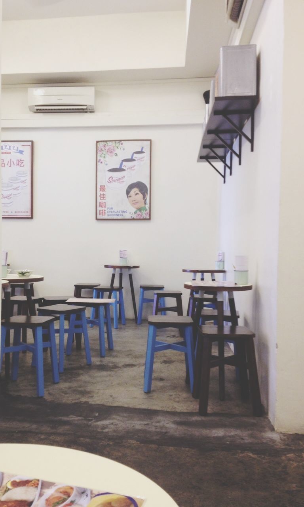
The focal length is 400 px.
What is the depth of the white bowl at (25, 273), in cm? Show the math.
Opposite edges: (16, 274), (31, 273)
Actual size ≈ 13.1 cm
Size in the image = √((31 − 16)² + (274 − 273)²) = 15 px
Distance from the camera = focal length × actual size ÷ size in the image = 400 × 13.1 ÷ 15 = 349.3 cm
